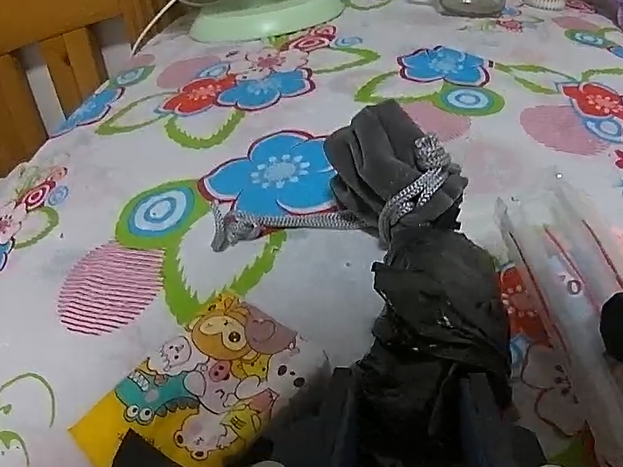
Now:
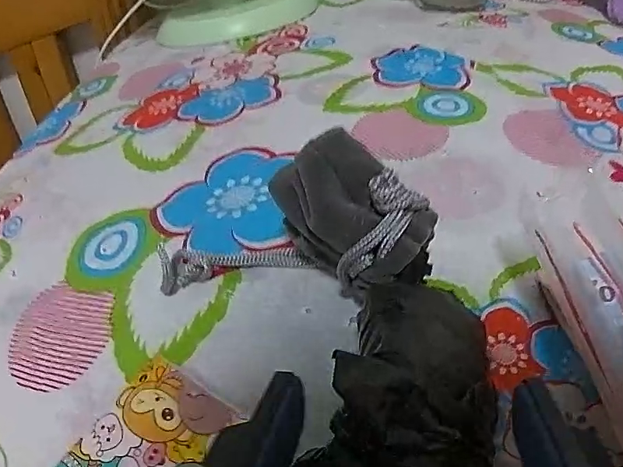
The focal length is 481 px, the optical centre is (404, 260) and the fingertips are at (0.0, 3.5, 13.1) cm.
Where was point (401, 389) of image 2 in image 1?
[432, 295]
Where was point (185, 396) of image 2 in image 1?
[252, 322]
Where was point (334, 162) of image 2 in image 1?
[385, 123]
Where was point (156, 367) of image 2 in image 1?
[224, 299]
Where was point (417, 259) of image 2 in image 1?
[450, 211]
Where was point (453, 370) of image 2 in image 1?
[477, 291]
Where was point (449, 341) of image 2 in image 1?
[474, 275]
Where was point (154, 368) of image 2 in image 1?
[222, 300]
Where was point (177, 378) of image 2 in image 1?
[244, 307]
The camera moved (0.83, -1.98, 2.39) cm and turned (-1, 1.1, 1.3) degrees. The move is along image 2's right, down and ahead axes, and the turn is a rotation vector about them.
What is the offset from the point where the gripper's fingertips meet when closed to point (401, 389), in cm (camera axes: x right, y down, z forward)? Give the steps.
Match in image 1: (432, 295)
Lens distortion: small
With the camera's turn undone = (432, 295) rotated by (1, -1.1, -1.3) degrees = (423, 286)
Shift in y = 286 - 389 = -103 px
Pixels from centre = 286 - 260 = 26 px
Depth = (focal length * move down - pixels from centre * move ahead) / shift = (481 * (-1.98) - 26 * 2.39) / (-103) = (-952.38 - 62.14) / (-103) = -1014.52 / (-103) = 9.8 cm
Right of the camera = (x - centre x) * depth / focal length = (401 - 404) * 9.8 / 481 = -0.1 cm
Down from the camera = (y - centre y) * depth / focal length = (389 - 260) * 9.8 / 481 = 2.6 cm
Offset = (right, down, depth) - fingertips = (-0.1, 2.6, 9.8) - (0.0, 3.5, 13.1) = (-0.1, -0.9, -3.3) cm
Between the fingers? maybe
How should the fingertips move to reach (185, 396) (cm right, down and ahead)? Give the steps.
Match in image 1: (252, 322)
Lens distortion: too large to triangulate
Depth by eye: about 12.0 cm
Right of the camera: about -6.1 cm
Down from the camera: about 3.8 cm
Offset = (right, down, depth) - fingertips = (-6.1, 3.8, 12.0) - (0.0, 3.5, 13.1) = (-6.1, 0.3, -1.1) cm
Between the fingers? no
